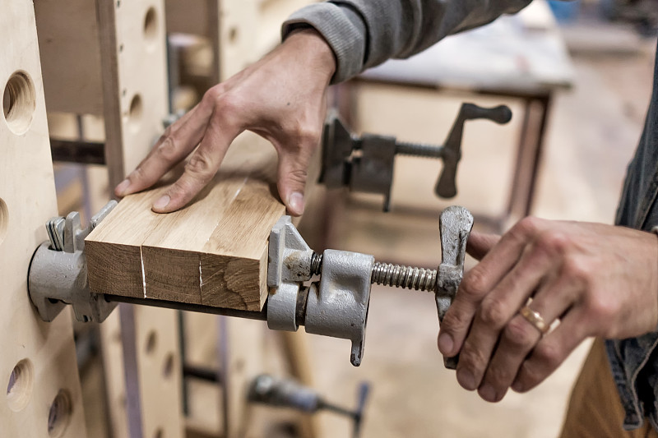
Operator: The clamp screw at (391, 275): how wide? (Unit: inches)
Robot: 0.6 inches
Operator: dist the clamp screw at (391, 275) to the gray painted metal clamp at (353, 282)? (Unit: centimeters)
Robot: 2.7 centimeters
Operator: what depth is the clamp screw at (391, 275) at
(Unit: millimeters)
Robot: 631 millimeters
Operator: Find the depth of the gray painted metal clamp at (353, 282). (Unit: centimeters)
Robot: 62.8 centimeters
